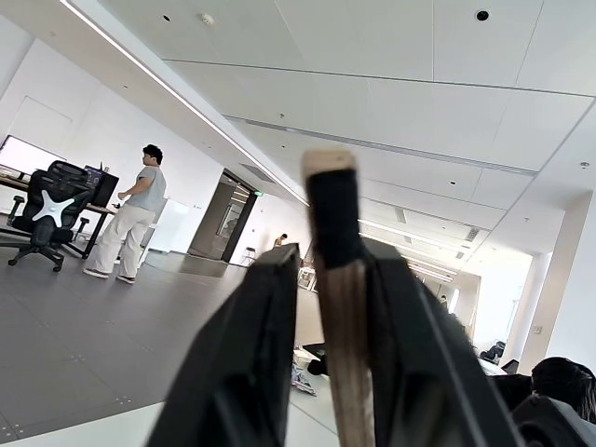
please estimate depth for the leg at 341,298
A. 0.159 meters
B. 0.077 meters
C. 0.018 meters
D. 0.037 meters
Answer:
B. 0.077 meters
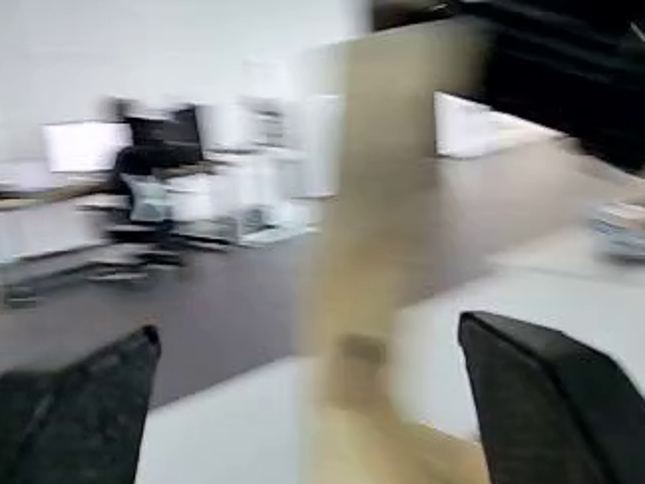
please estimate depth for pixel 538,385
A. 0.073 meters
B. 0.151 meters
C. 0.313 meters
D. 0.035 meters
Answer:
A. 0.073 meters
